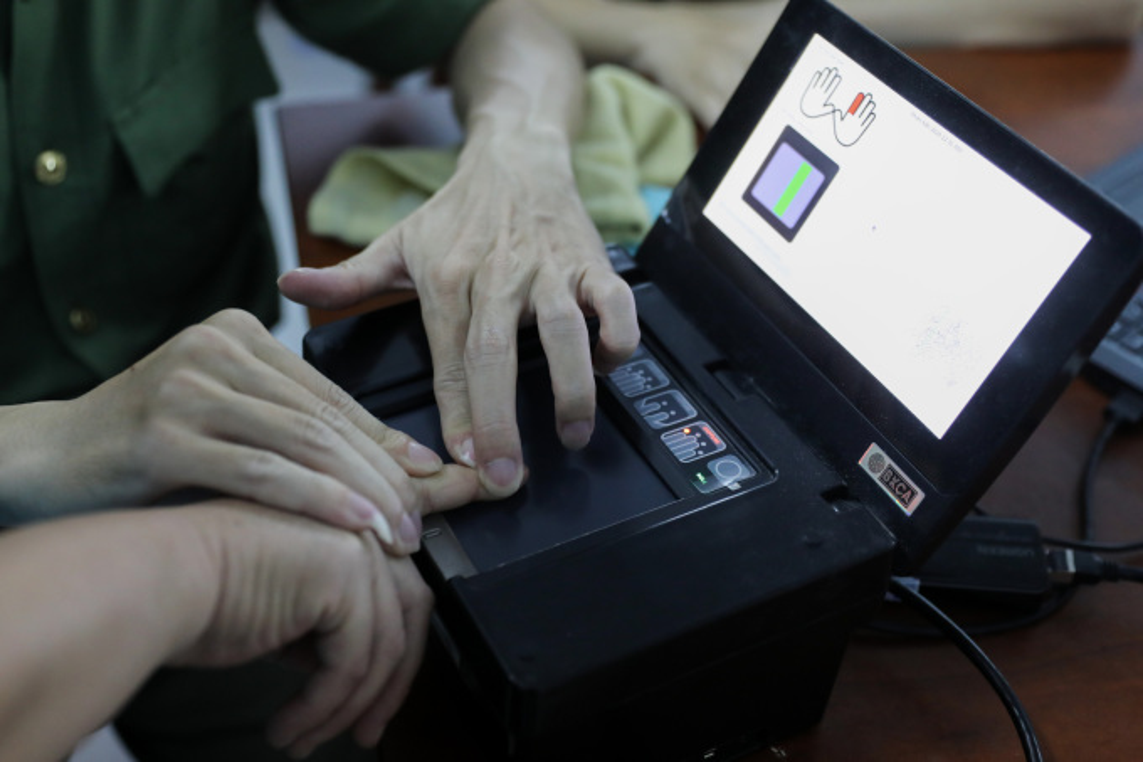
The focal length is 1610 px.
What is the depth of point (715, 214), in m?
0.805
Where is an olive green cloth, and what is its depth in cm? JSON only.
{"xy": [599, 160], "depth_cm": 99.7}
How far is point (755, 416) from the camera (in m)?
0.744
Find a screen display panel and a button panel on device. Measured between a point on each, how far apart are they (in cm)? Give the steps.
Screen display panel: pixel (893, 231), depth ≈ 72.5 cm
Button panel on device: pixel (679, 426), depth ≈ 73.8 cm
Gap across the image ≈ 13.0 cm
Depth gap = 73.8 - 72.5 = 1.3 cm
Straight-line distance = √(gap across the image² + depth gap²) = √(13.0² + 1.3²) = 13.1 cm
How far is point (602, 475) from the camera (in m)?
0.720
